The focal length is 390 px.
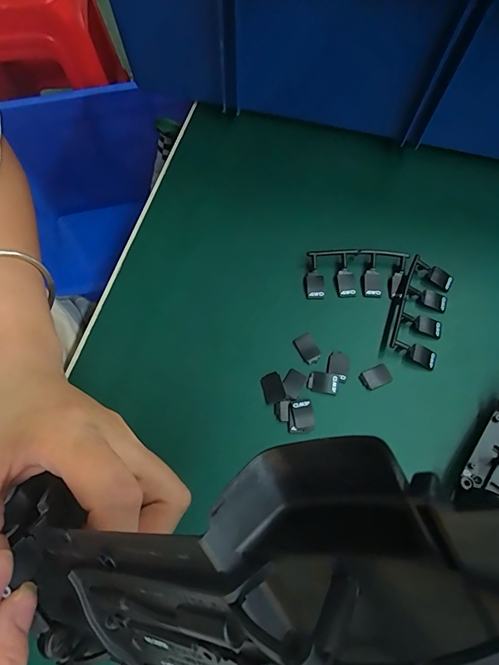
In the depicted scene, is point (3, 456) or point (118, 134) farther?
point (118, 134)

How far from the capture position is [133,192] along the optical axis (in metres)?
0.994

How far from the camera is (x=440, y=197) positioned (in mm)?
270

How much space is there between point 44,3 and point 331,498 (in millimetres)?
1022

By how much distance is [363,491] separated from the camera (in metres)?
0.070

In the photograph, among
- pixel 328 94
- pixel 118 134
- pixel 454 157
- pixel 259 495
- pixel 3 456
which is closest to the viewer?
pixel 259 495

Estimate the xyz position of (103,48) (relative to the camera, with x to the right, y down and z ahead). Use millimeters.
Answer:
(-383, -746, 1020)

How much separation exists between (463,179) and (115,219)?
921 millimetres

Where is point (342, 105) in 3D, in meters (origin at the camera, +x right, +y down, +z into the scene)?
(0.072, -0.176, 0.302)

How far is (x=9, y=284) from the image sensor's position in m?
0.210

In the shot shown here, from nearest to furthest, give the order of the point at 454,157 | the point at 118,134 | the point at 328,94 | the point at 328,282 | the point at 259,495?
the point at 259,495 < the point at 328,282 < the point at 454,157 < the point at 328,94 < the point at 118,134

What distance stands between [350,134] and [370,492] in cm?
27.6

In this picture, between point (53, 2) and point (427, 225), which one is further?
point (53, 2)

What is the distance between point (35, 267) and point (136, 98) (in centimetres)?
81.7

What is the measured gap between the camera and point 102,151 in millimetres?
946

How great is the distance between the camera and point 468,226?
271 mm

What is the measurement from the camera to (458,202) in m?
0.267

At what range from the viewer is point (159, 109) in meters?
0.877

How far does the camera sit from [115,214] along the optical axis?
3.320 feet

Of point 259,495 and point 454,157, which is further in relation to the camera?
point 454,157

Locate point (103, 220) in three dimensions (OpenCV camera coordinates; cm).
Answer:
(-38.0, -29.3, 101.3)

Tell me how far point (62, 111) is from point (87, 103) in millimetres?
64

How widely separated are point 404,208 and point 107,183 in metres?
0.887
